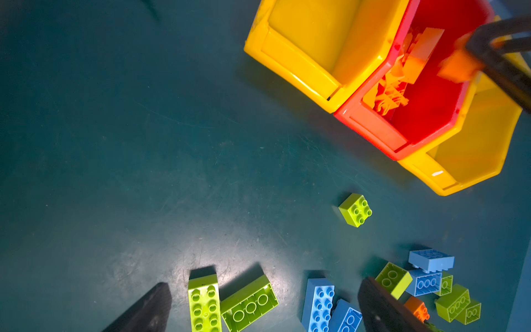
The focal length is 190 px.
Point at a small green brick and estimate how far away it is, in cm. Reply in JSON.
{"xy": [393, 278], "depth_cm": 28.9}
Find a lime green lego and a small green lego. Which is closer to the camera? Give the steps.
Lime green lego: at (203, 289), depth ≈ 20.2 cm
Small green lego: at (354, 209), depth ≈ 25.2 cm
Depths: 20.2 < 25.2
Closer: lime green lego
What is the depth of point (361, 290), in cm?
9.0
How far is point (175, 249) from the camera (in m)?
0.208
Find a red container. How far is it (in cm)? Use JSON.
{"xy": [417, 122], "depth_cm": 24.9}
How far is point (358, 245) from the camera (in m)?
0.291
